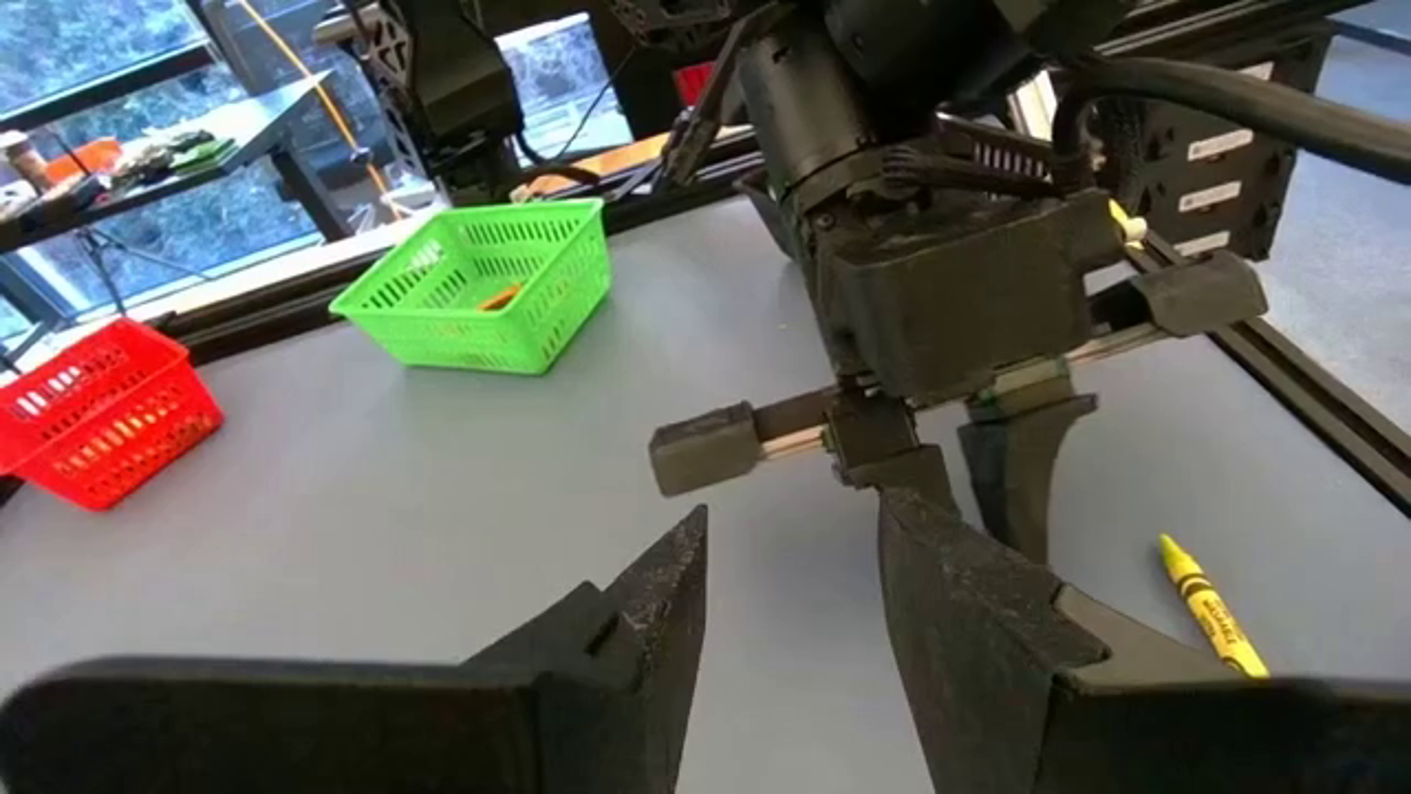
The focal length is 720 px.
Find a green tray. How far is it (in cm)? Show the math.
Position in the image: (525, 245)
Endpoints: (349, 287), (609, 287)
Apparent size = 609 - 349 = 260 px
Real size ≈ 16.6 cm
Depth = focal length × real size / apparent size = 720 × 16.6 / 260 = 46.0 cm
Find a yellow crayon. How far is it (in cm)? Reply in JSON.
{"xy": [1202, 598], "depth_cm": 21.3}
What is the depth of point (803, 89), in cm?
20.4
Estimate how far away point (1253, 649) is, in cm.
20.0
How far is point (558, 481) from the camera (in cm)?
34.6
